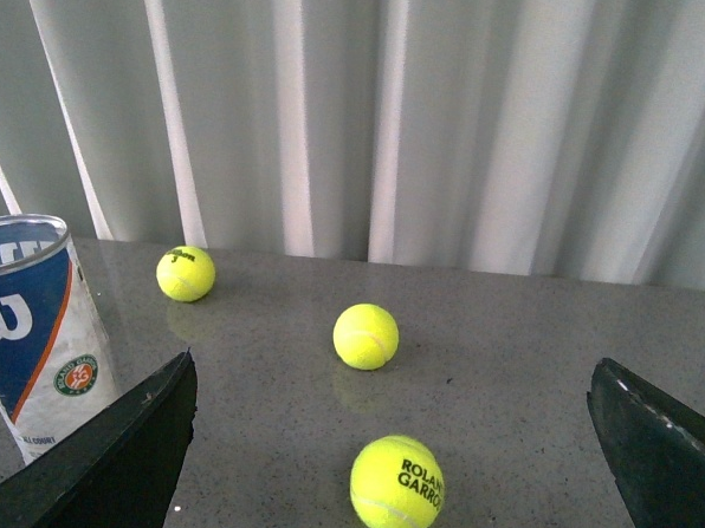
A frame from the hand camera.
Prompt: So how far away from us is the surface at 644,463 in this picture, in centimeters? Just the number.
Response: 8.4

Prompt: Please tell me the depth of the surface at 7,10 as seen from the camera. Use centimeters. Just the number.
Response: 56.9

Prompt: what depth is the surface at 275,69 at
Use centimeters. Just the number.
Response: 57.7

